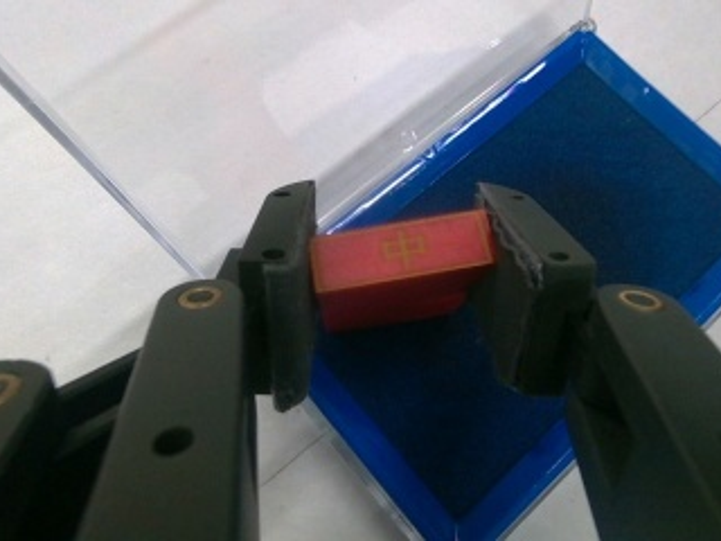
Q: What's the camera-distance offset of pixel (469, 98) beyond the red block at (402, 264)?
A: Looks like 8.1 cm.
Q: What's the camera-distance offset of pixel (440, 149) beyond pixel (61, 409)?
A: Looks like 7.3 cm.
Q: Is pixel (469, 391) less than 8 cm from the camera? Answer yes or no.
A: No
Q: What distance separates pixel (125, 307) from the camera?
A: It's 13.9 cm away.
Q: how far is the red block at (402, 264) from pixel (125, 307) in real life
A: That's roughly 9.6 cm.
Q: Now find how far pixel (469, 391) is from pixel (688, 215).
A: Close to 7.9 cm.
Q: For this image, determine the depth of pixel (688, 215).
A: Its depth is about 13.4 cm.
